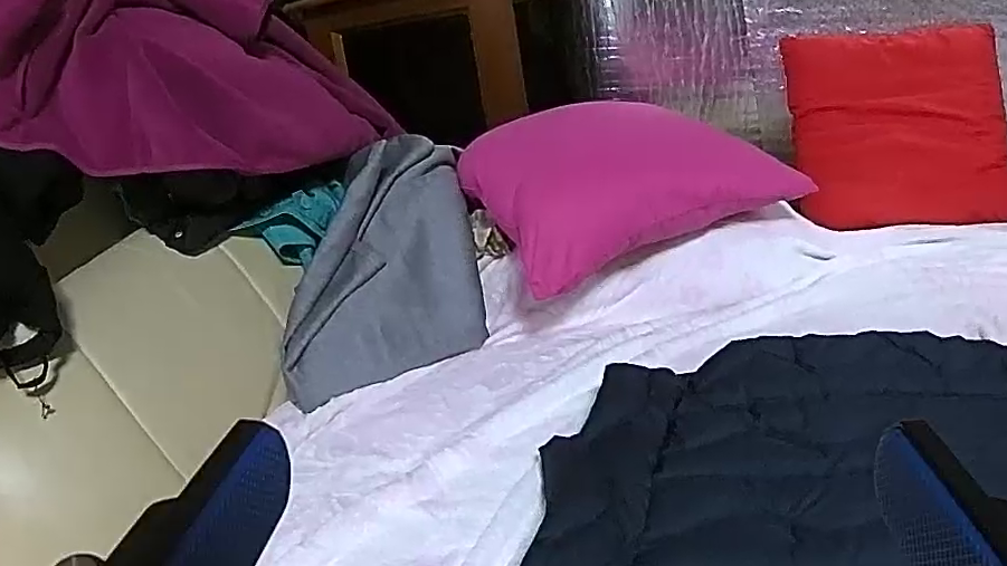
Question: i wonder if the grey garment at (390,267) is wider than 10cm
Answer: Yes.

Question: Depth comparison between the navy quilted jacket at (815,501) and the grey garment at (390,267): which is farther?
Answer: grey garment

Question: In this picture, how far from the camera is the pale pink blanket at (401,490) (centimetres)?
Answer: 57.4

